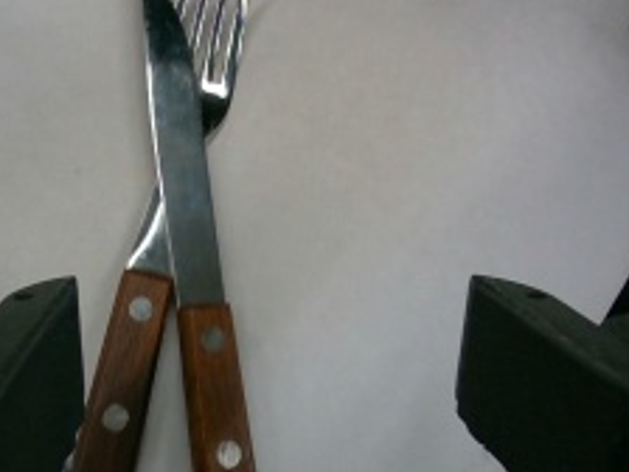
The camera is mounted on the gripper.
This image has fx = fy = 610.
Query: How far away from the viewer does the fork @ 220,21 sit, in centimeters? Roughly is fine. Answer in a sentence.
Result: The distance from the camera to the fork @ 220,21 is 20 cm.
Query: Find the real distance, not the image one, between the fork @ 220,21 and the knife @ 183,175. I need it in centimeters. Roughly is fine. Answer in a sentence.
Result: The straight-line distance between the fork @ 220,21 and the knife @ 183,175 is 6 cm.
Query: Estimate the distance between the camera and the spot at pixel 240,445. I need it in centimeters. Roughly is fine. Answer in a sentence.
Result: The picture puts the spot at pixel 240,445 at a depth of 14 cm.
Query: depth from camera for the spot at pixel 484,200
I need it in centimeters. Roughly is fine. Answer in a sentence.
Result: Relative to the camera, the spot at pixel 484,200 sits at a depth of 20 cm.
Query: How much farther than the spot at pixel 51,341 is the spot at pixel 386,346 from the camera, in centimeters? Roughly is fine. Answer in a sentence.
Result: Taking the spot at pixel 51,341 as the reference, the spot at pixel 386,346 is farther away by 9 cm.
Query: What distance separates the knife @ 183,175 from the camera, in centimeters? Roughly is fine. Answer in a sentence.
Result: In camera coordinates, the knife @ 183,175 has a depth of 16 cm.
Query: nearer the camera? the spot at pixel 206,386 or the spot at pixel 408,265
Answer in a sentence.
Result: In this photo, of the spot at pixel 206,386 and the spot at pixel 408,265, the one closer to the camera is the spot at pixel 206,386.
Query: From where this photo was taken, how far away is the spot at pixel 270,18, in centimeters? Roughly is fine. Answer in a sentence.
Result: From the viewpoint of this photo, the spot at pixel 270,18 is 20 cm away.
